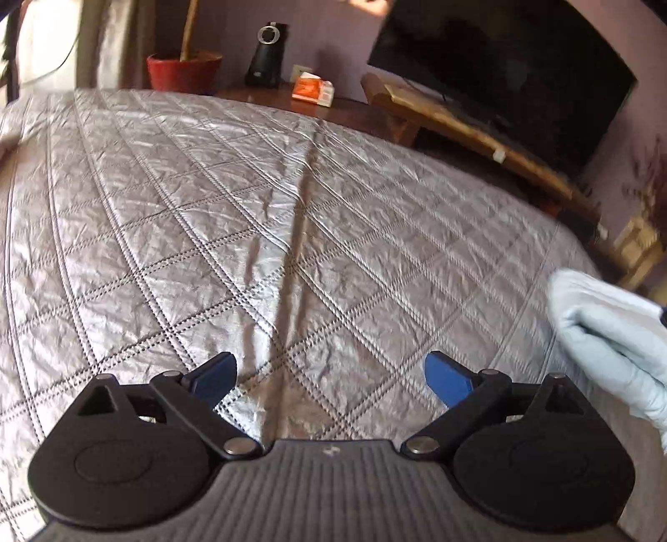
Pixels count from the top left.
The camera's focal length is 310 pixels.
**Question:** What's the z-distance of the bed at [250, 200] from the camera in meters? Round it.
**Answer:** 0.31 m from the camera.

**Question:** distance from camera to the black speaker at [267, 54] in meters? Round it.
**Answer:** 0.82 m.

**Question:** Guess how far the wooden stand at [459, 121] is from the lens. I need it in meters. Round it.
**Answer:** 0.84 m.

**Question:** distance from camera to the orange-and-white box at [313, 90] in meters? Round it.
**Answer:** Estimated at 0.89 m.

**Question:** the silver-grey quilted bedspread at [217, 217] further from lens than the red plant pot at [184, 73]
Yes or no?
**Answer:** no

**Question:** How far apart are the wooden stand at [459, 121] and the orange-and-white box at [313, 90] in real space, point to point in meters? Round it.
**Answer:** Looks like 0.49 m.

